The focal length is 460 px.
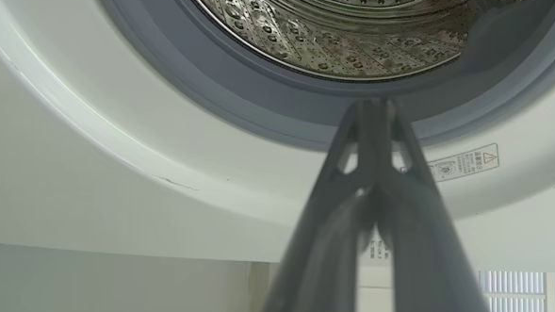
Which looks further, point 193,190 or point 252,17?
point 252,17

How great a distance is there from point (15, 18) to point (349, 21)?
476mm

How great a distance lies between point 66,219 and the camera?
0.49 m

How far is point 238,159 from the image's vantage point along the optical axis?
1.361 feet

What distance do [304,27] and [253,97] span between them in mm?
356

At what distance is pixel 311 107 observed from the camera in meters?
0.38

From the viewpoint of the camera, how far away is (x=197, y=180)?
1.404ft

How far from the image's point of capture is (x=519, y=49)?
295mm

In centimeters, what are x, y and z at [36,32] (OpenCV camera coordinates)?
(-17.1, -9.0, 36.4)

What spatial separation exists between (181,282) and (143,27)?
945 millimetres

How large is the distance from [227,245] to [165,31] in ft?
0.70

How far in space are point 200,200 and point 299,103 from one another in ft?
0.40

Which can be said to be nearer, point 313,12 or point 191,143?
point 191,143

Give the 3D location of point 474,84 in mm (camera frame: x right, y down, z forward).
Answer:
(147, -52, 328)

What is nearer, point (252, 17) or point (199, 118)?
point (199, 118)

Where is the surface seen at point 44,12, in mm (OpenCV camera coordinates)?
(-161, -102, 352)

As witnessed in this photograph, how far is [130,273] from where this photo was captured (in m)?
1.00

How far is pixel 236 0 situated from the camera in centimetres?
64.4

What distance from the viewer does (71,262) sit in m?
0.84

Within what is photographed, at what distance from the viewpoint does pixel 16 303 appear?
745mm
